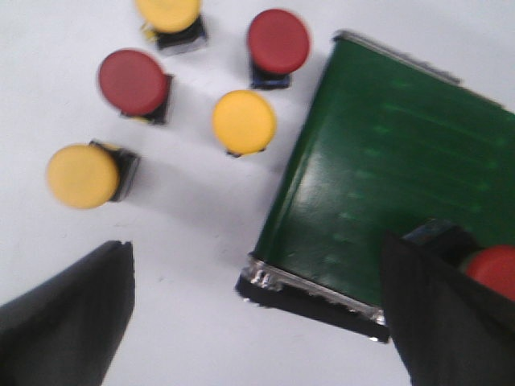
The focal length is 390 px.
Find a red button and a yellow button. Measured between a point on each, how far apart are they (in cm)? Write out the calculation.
Red button: at (278, 39), depth ≈ 23.1 cm
Yellow button: at (83, 178), depth ≈ 22.5 cm
Gap in the image plane ≈ 13.7 cm
Depth gap = 23.1 − 22.5 = 0.6 cm
Total distance = √(gap in the image plane² + depth gap²) = √(13.7² + 0.6²) = 13.7 cm
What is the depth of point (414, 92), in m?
0.245
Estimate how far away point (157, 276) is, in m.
0.305
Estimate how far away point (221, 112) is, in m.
0.230
